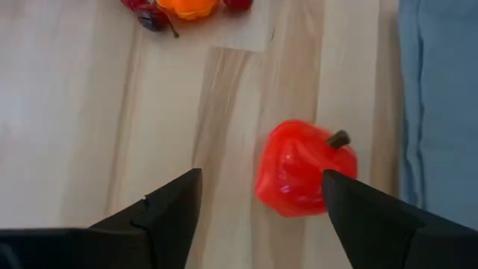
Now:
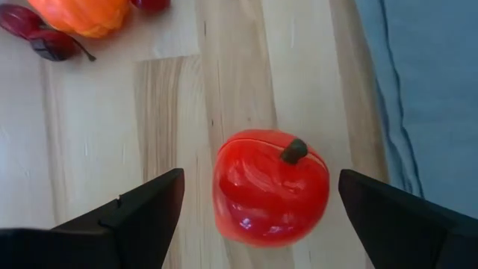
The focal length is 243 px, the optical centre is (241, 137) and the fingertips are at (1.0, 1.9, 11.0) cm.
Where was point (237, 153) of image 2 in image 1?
[290, 135]
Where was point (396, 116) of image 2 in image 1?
[414, 140]
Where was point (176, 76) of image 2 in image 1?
[241, 66]
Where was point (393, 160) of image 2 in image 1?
[405, 174]
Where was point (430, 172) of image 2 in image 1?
[434, 190]
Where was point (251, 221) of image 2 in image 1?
[289, 189]
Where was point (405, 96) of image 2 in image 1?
[426, 125]
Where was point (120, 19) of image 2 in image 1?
[209, 10]
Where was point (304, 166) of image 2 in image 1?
[342, 152]
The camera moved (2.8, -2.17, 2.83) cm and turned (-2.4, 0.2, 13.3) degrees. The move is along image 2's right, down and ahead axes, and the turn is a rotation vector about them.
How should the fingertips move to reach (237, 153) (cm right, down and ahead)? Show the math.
In image 1: (290, 135)
Lens distortion: small
Corrected for the turn = (290, 135) rotated by (2.4, -0.2, -13.3) degrees = (286, 114)
Shift in x = 286 - 237 = 49 px
Pixels from centre = 286 - 241 = 45 px
Depth = (focal length * move right - pixels from centre * move ahead) / shift = (243 * 2.8 - 45 * 2.83) / 49 = (680.4 - 127.35) / 49 = 553.05 / 49 = 11.3 cm
Right of the camera = (x - centre x) * depth / focal length = (237 - 241) * 11.3 / 243 = -0.2 cm
Down from the camera = (y - centre y) * depth / focal length = (153 - 137) * 11.3 / 243 = 0.7 cm
Offset = (right, down, depth) - fingertips = (-0.2, 0.7, 11.3) - (1.0, 1.9, 11.0) = (-1.2, -1.2, 0.3) cm
Would the fingertips close on that exact spot? maybe
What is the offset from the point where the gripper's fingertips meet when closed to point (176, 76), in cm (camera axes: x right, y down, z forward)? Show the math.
In image 1: (241, 66)
Lens distortion: small
Corrected for the turn = (241, 66) rotated by (2.4, -0.2, -13.3) degrees = (222, 57)
Shift in x = 222 - 176 = 46 px
Pixels from centre = 222 - 241 = -19 px
Depth = (focal length * move right - pixels from centre * move ahead) / shift = (243 * 2.8 - (-19) * 2.83) / 46 = (680.4 - (-53.77)) / 46 = 734.17 / 46 = 16.0 cm
Right of the camera = (x - centre x) * depth / focal length = (176 - 241) * 16.0 / 243 = -4.3 cm
Down from the camera = (y - centre y) * depth / focal length = (76 - 137) * 16.0 / 243 = -4.0 cm
Offset = (right, down, depth) - fingertips = (-4.3, -4.0, 16.0) - (1.0, 1.9, 11.0) = (-5.3, -5.9, 5.0) cm
Would the fingertips close on that exact spot? no
